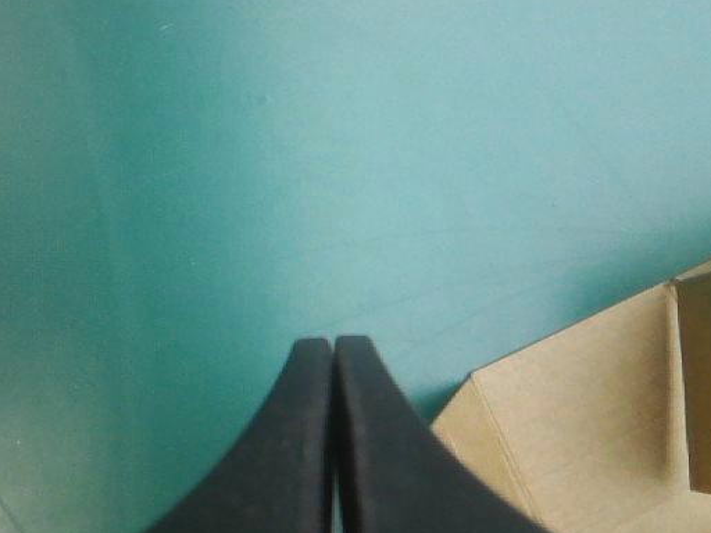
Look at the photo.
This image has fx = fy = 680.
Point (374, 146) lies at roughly 294 millimetres from the camera.
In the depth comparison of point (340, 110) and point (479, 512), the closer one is point (479, 512).
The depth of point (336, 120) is 293 millimetres.
